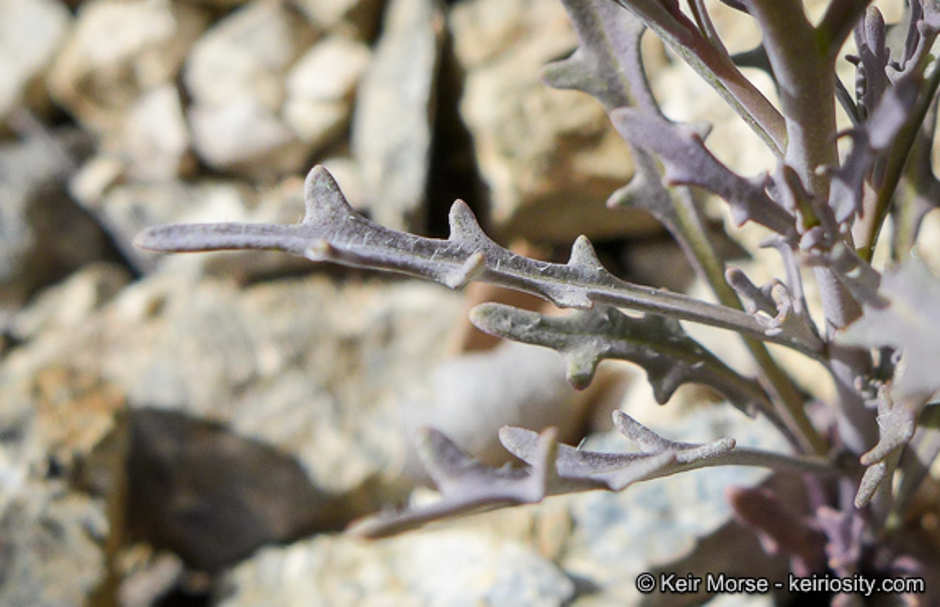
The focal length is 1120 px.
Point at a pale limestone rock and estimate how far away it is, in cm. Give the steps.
Position in the image: (495, 400)
Edge pixels: (403, 416), (601, 382)
Span in pixels = sqrt((601 - 403)^2 + (416 - 382)^2) = 201 px
True span ≈ 1.9 cm
Distance = focal length * true span / span in pixels = 1120 * 1.9 / 201 = 10.6 cm
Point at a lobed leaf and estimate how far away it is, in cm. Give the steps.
Position in the image: (444, 260)
Edge pixels: (146, 230), (811, 348)
Span in pixels = sqrt((811 - 146)^2 + (348 - 230)^2) = 675 px
True span ≈ 3.7 cm
Distance = focal length * true span / span in pixels = 1120 * 3.7 / 675 = 6.1 cm
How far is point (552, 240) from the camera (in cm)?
12.5
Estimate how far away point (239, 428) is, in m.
0.114
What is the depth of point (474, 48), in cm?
12.1
